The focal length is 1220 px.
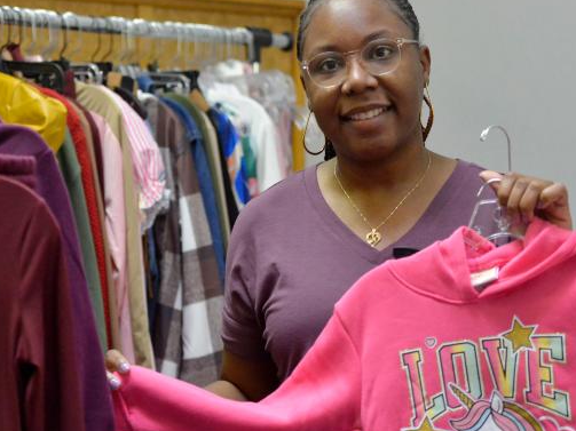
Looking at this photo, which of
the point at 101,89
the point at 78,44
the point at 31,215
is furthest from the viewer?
the point at 78,44

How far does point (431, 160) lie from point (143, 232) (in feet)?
3.48

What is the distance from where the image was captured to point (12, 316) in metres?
1.40

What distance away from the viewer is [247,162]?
286cm

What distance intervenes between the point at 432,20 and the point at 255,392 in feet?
4.55

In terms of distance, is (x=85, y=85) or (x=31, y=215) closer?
(x=31, y=215)

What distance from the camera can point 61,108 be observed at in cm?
221

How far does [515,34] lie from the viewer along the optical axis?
257 cm

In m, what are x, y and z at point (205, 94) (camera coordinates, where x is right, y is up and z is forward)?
(-0.20, 0.29, 2.94)

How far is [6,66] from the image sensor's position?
2419 mm

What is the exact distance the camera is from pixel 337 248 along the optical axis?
156 cm

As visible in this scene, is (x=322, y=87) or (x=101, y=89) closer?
(x=322, y=87)

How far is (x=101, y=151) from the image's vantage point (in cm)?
242

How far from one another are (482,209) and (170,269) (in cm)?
115

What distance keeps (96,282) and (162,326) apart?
316mm

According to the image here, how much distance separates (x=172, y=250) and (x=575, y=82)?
0.89m

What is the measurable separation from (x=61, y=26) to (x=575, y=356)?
1568mm

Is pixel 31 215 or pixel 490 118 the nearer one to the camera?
pixel 31 215

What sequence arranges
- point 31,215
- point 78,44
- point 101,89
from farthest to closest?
point 78,44 → point 101,89 → point 31,215

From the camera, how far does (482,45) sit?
8.75 ft

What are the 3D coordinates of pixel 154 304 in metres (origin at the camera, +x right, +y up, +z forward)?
(-0.29, -0.19, 2.60)

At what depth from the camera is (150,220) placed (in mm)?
2515

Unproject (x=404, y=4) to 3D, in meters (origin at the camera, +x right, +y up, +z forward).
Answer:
(0.15, 0.27, 1.60)
